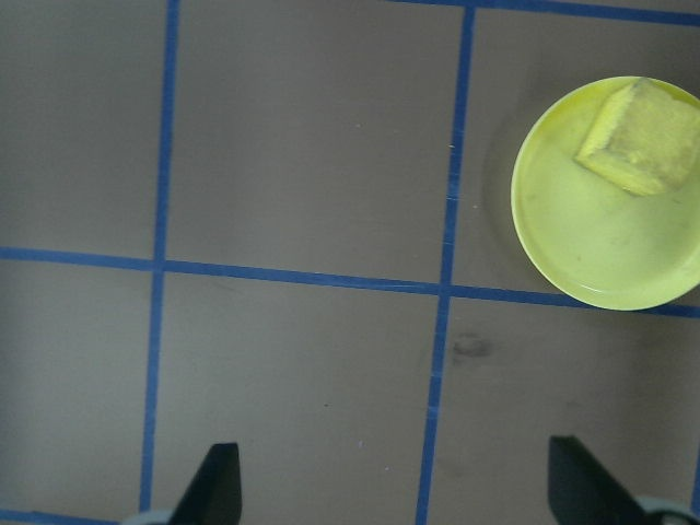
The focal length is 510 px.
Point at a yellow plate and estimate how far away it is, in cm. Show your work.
Location: (620, 251)
Endpoints: (547, 111), (669, 299)
Size in the image = √((669 - 547)² + (299 - 111)²) = 224 px
Real size ≈ 18.4 cm
Depth = focal length · real size / size in the image = 510 · 18.4 / 224 = 41.9 cm
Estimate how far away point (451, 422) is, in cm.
44.0
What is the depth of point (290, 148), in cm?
42.5
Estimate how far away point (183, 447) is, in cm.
44.7
